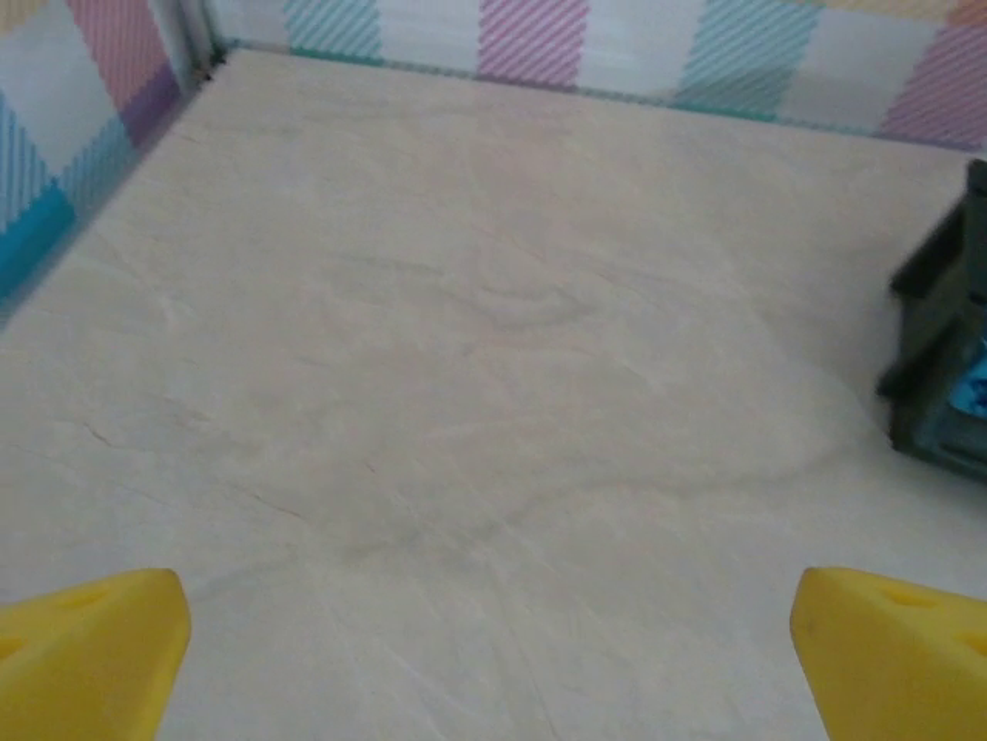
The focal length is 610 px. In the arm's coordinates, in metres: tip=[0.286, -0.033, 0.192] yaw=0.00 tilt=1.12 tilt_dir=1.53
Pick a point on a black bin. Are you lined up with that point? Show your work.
Black bin: pixel (941, 341)
Going straight down, the gripper lands: below the picture
Offset right in the picture: about 0.236 m
Offset up in the picture: about 0.166 m
Picture right, in the arm's axes = (cos(yaw), sin(yaw)) = (cos(0.00), sin(0.00)) = (1.000, 0.000)
Picture up, in the arm's axes = (-sin(yaw), cos(yaw)) = (0.000, 1.000)
Move = offset right * picture right + offset up * picture up = 0.236 * (1.000, 0.000) + 0.166 * (0.000, 1.000) = (0.236, 0.166) m
New position = tip + move = (0.286, -0.033) + (0.236, 0.166) = (0.522, 0.133) m
Length of the move = sqrt(0.236^2 + 0.166^2) = 0.289 m
Lined up (within 0.02 m)? 0.289 >= 0.02, so no
